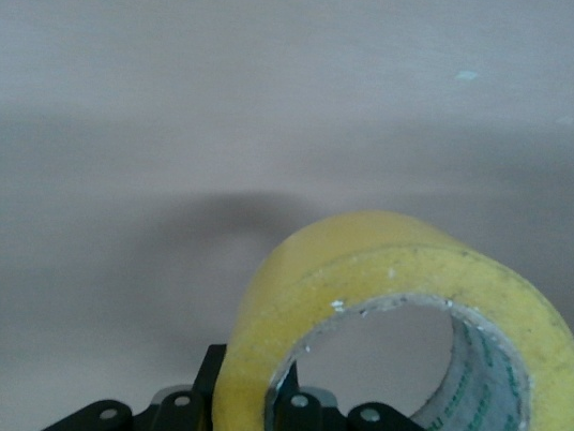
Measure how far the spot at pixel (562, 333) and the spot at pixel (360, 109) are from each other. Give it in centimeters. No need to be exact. 15 centimeters.
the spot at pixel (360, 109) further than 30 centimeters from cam No.
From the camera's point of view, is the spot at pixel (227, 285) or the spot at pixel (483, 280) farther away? The spot at pixel (227, 285).
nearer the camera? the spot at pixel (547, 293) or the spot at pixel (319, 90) The spot at pixel (319, 90).
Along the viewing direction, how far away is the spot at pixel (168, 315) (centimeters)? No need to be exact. 25 centimeters.
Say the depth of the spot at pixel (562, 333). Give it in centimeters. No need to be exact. 12 centimeters.
